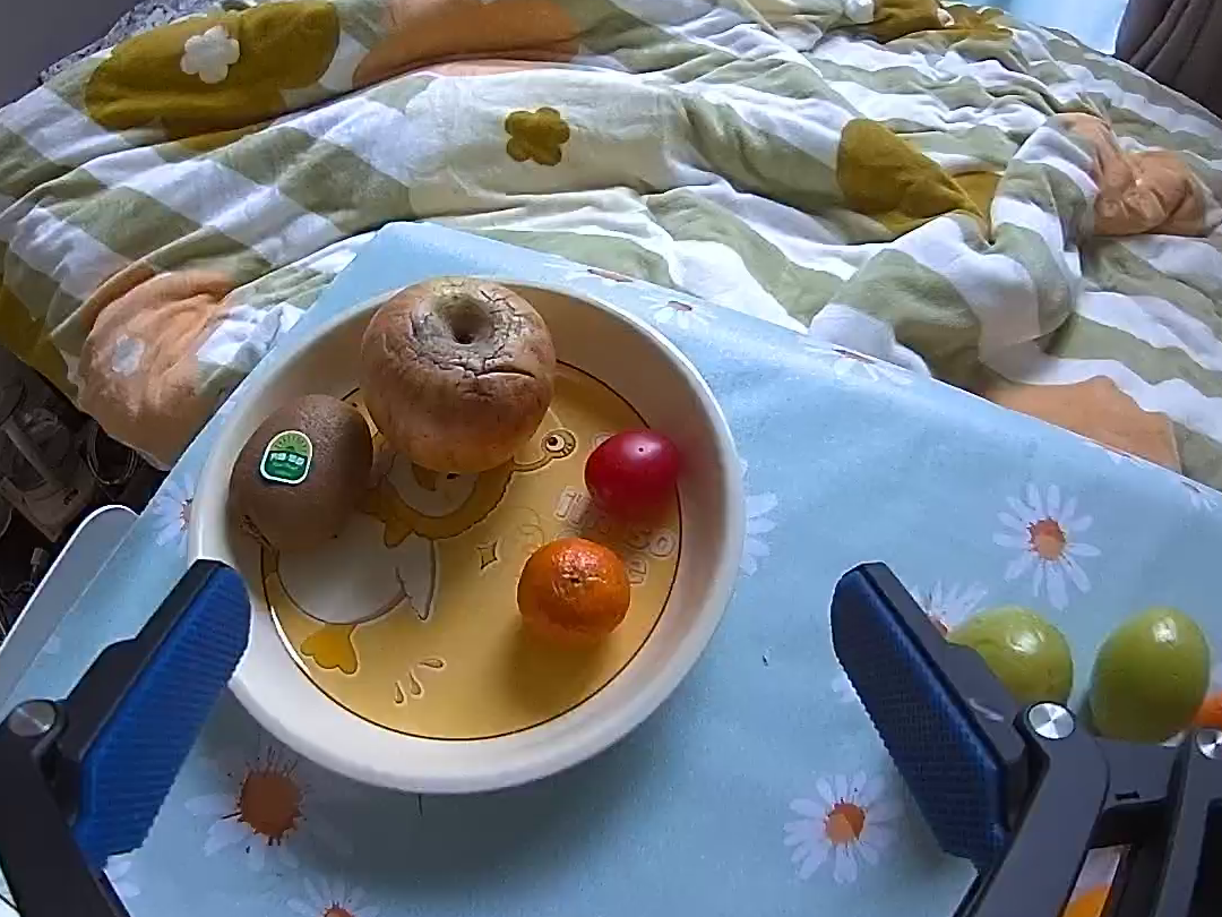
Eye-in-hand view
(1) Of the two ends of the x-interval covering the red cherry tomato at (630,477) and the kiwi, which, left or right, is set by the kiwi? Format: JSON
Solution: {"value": "left"}
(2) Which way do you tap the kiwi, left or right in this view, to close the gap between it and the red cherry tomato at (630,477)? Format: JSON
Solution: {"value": "right"}
